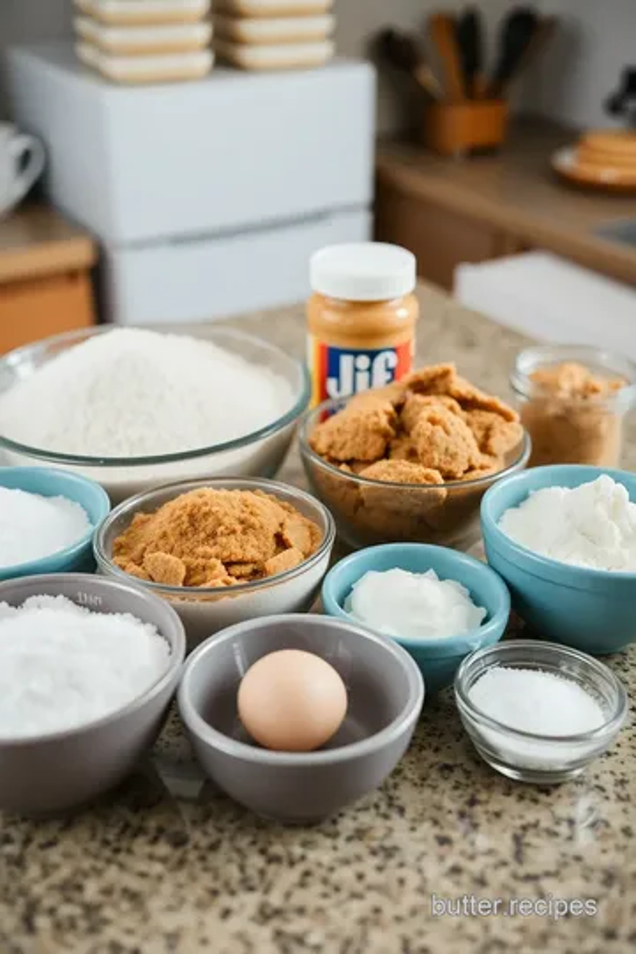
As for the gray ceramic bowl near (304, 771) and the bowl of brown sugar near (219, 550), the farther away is the bowl of brown sugar.
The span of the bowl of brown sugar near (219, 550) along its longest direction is 0.129 metres.
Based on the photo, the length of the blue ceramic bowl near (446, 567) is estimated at 0.101 metres.
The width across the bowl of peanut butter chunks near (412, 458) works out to 0.134 metres.
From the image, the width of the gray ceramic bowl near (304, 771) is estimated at 0.116 metres.
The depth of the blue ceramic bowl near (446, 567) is 0.898 metres.
